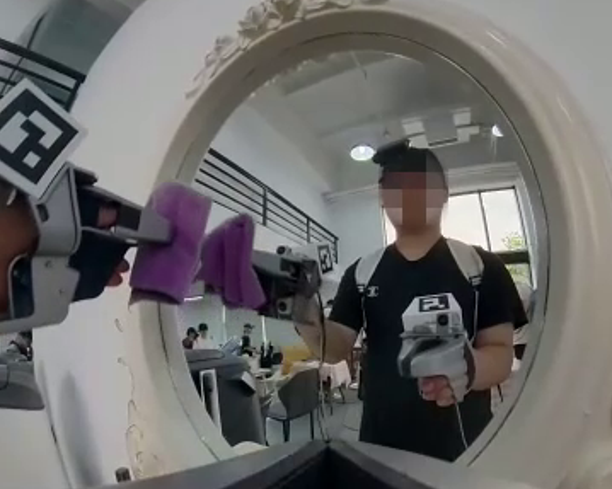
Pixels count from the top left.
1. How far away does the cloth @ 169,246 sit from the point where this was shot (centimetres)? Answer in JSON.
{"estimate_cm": 24.6}
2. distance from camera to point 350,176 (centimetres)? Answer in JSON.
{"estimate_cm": 579.9}
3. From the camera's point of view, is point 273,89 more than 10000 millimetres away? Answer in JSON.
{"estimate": false}
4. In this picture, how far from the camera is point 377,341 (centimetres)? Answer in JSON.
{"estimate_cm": 64.6}
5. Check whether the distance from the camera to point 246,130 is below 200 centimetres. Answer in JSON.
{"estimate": false}
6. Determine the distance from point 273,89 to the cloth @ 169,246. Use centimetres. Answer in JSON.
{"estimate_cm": 475.5}
